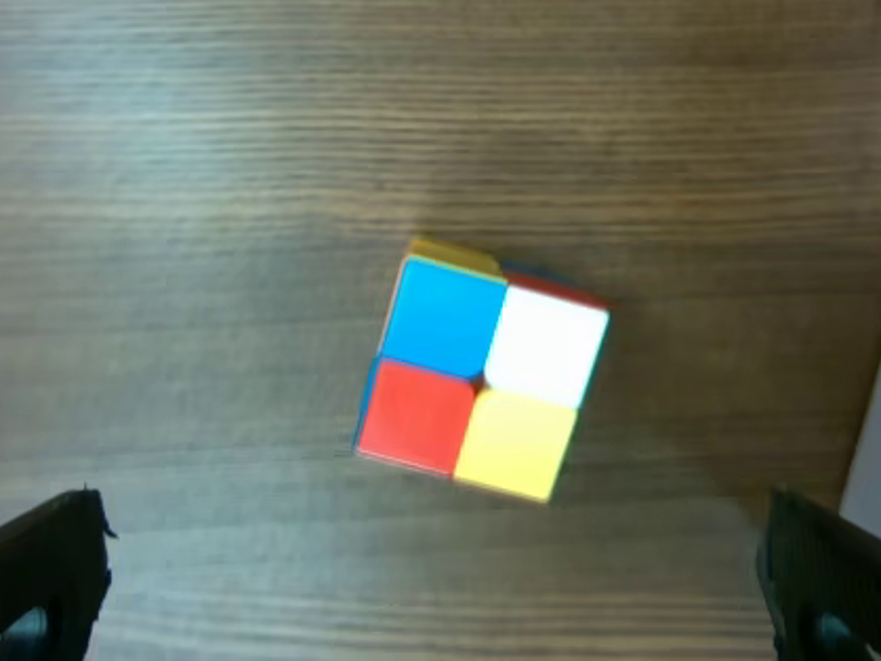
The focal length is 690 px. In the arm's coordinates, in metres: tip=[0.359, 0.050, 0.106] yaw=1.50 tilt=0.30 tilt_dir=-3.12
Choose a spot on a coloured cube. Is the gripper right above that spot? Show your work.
Coloured cube: at (493, 331)
Spot straight below the gripper: (439, 386)
Offset right in the image ≈ 0.012 m
Offset up in the image ≈ 0.013 m
Image right, in the arm's axes = (cos(yaw), sin(yaw)) = (cos(1.50), sin(1.50)) = (0.071, 0.997)
Image up, in the arm's axes = (-sin(yaw), cos(yaw)) = (-0.997, 0.071)
Move = offset right * image right + offset up * image up = 0.012 * (0.071, 0.997) + 0.013 * (-0.997, 0.071) = (-0.012, 0.013) m
Goal = tip + move = (0.359, 0.050) + (-0.012, 0.013) = (0.347, 0.063) m
Length of the move = sqrt((-0.012)^2 + 0.013^2) = 0.018 m
Lined up (within 0.02 m)? 0.018 < 0.02, so yes
